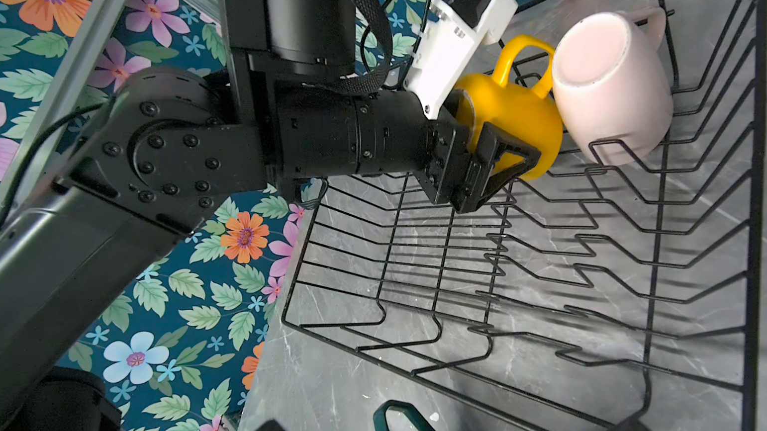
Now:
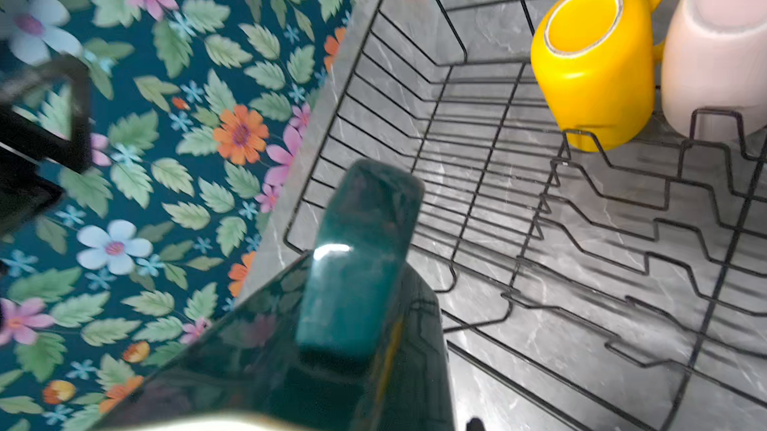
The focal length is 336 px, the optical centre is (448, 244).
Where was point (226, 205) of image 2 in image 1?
[235, 302]
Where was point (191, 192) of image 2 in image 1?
[203, 295]
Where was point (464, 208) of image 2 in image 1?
[438, 262]
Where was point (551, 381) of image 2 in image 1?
[532, 404]
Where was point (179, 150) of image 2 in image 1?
[191, 260]
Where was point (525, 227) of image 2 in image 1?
[489, 268]
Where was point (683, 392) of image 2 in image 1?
[650, 391]
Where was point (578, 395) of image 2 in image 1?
[557, 412]
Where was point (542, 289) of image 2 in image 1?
[511, 320]
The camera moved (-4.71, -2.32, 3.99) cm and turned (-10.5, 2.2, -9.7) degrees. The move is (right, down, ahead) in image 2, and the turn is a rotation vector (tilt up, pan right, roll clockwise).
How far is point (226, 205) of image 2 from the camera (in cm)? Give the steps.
In image 1: (235, 302)
Lens distortion: small
With the camera's turn undone = (235, 302) rotated by (10.5, -2.2, 9.7) degrees = (216, 202)
Parallax in x = 216 - 226 = -10 px
Pixels from centre = 216 - 448 = -232 px
Depth = (focal length * move right - pixels from centre * move ahead) / parallax = (336 * (-4.71) - (-232) * 3.99) / (-10) = (-1582.56 - (-925.68)) / (-10) = -656.88 / (-10) = 65.7 cm
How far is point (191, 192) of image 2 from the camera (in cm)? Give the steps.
In image 1: (203, 295)
Lens distortion: small
With the camera's turn undone = (203, 295) rotated by (10.5, -2.2, 9.7) degrees = (183, 190)
Parallax in x = 183 - 191 = -8 px, too small to triangulate
Depth ≈ 61.8 cm
